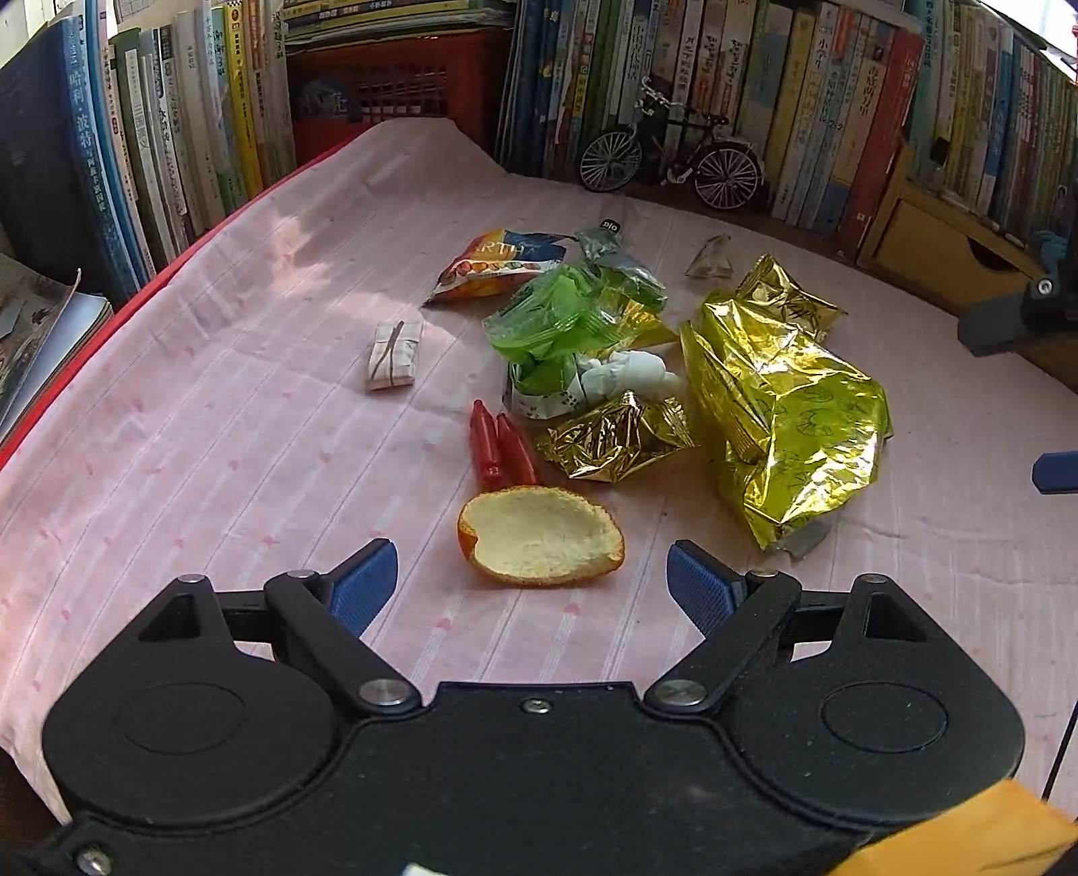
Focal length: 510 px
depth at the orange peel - 195 millimetres
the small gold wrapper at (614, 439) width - 33 millimetres
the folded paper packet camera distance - 250 millimetres
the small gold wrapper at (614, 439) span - 62 millimetres
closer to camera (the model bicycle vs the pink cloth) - the pink cloth
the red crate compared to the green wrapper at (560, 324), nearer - the green wrapper
